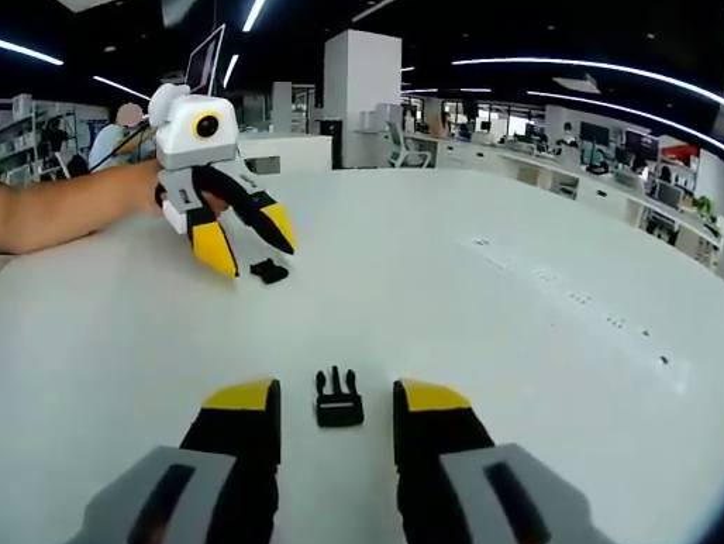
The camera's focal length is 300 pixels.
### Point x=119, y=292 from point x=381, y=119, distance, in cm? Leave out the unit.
396.7

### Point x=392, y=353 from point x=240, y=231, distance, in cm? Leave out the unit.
24.3

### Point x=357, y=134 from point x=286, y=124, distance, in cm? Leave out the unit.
159.2

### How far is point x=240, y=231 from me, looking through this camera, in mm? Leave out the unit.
331

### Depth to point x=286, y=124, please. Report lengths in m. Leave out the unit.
4.888

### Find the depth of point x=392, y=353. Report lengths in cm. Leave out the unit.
17.8

